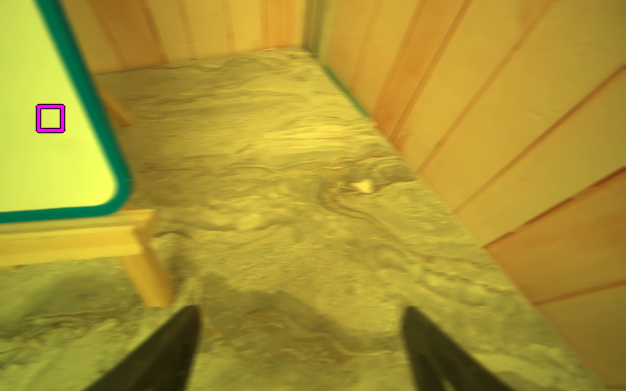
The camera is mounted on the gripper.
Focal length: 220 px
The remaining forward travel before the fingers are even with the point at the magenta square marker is 3.5 cm.
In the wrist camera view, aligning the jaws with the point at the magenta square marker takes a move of 11.0 cm left and 7.2 cm up.
